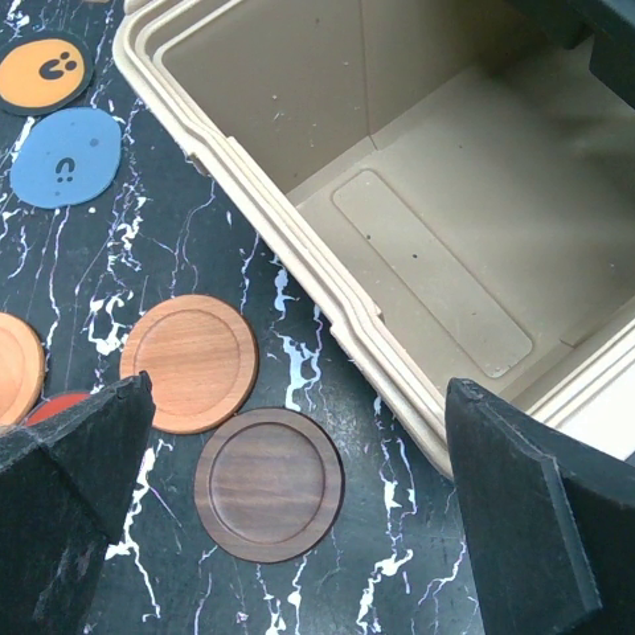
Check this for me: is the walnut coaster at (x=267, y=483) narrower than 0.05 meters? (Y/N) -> N.
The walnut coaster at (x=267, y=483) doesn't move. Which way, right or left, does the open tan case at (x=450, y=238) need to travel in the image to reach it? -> Left.
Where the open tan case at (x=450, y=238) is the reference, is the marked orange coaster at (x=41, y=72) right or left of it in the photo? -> Left.
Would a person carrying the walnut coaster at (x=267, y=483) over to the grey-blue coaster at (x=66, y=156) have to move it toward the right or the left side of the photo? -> Left.
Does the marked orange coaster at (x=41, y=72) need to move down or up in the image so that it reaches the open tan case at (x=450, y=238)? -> Down.
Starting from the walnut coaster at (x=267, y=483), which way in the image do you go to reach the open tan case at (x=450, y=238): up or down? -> Up.
